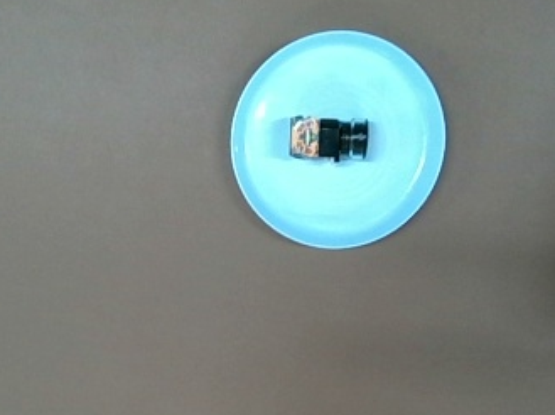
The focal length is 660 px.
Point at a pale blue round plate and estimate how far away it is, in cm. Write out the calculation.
Location: (333, 73)
Edge pixels: (338, 31), (338, 247)
Size in the image = 247 - 31 = 216 px
True size ≈ 18.5 cm
Distance = focal length × true size / size in the image = 660 × 18.5 / 216 = 56.5 cm
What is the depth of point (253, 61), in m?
0.576
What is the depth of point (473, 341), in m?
0.618
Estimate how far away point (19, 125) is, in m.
0.606
